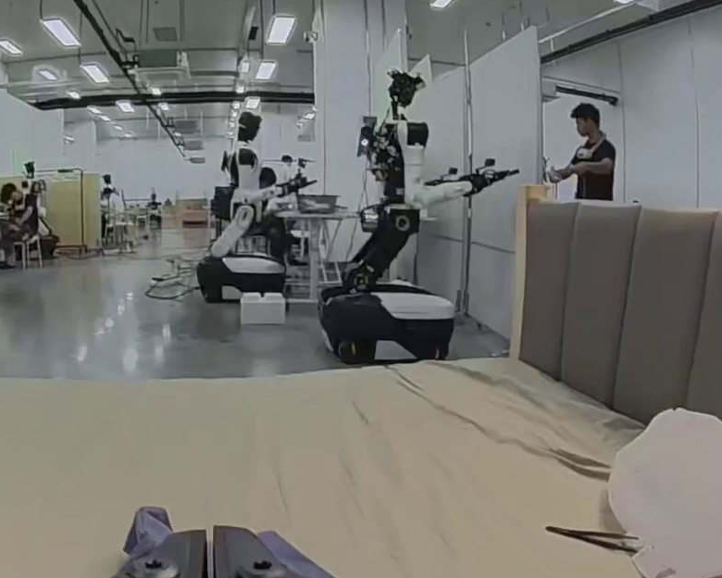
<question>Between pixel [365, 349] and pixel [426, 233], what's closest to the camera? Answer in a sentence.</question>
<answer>Pixel [365, 349] is closer.</answer>
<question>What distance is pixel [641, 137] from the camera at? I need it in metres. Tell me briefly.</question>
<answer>Estimated at 7.31 meters.</answer>
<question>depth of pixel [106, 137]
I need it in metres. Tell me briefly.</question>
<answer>6.71 meters from the camera.</answer>
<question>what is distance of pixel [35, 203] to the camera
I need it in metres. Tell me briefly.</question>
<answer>Roughly 5.93 meters.</answer>
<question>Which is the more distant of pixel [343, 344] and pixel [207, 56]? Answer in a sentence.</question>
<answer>It would be pixel [207, 56].</answer>
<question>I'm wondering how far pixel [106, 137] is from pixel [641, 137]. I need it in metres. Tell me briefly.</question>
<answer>Best guess: 7.93 meters.</answer>
